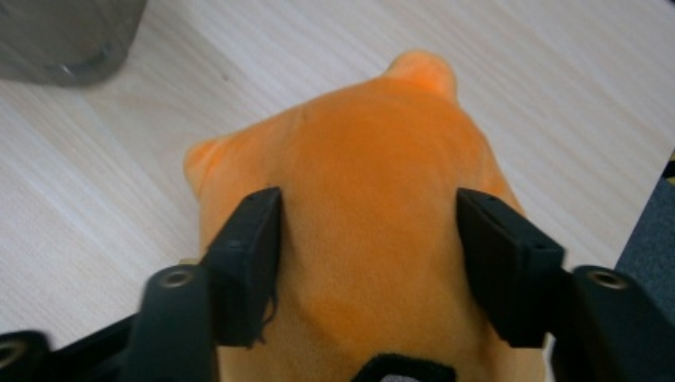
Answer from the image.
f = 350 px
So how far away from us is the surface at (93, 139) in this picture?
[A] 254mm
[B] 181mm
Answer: B
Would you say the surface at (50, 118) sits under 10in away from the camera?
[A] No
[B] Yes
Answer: B
